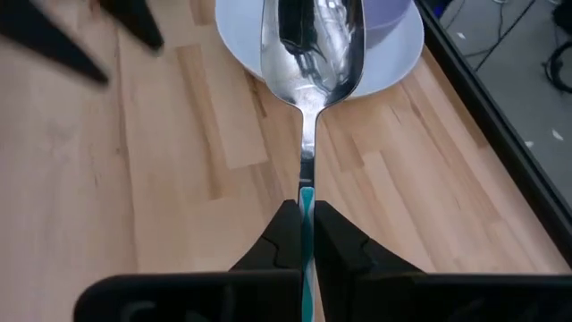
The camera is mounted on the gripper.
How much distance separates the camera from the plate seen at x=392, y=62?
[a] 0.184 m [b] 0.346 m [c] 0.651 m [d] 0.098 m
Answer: b
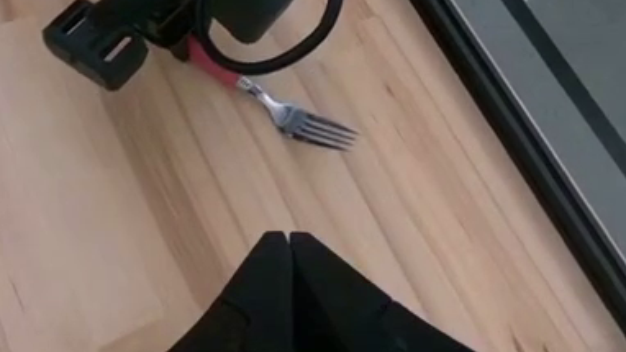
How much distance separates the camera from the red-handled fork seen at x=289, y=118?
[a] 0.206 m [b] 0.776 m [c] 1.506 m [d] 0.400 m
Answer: d
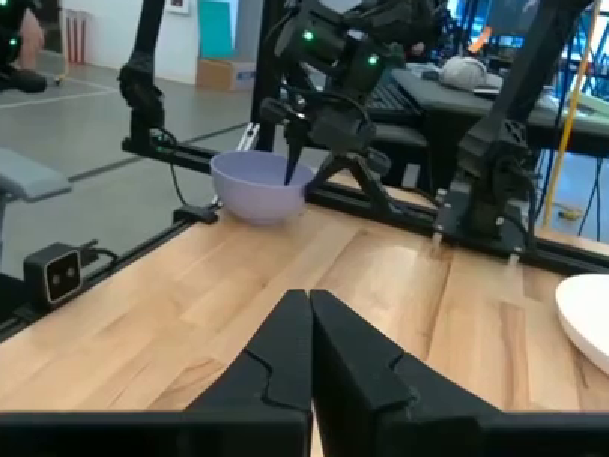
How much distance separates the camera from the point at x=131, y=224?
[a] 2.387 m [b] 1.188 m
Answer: a
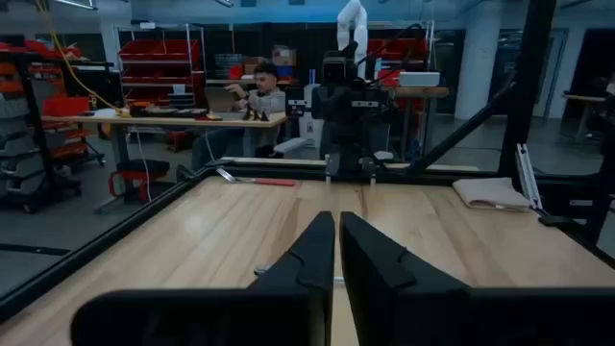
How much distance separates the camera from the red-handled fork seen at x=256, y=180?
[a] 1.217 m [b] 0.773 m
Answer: b
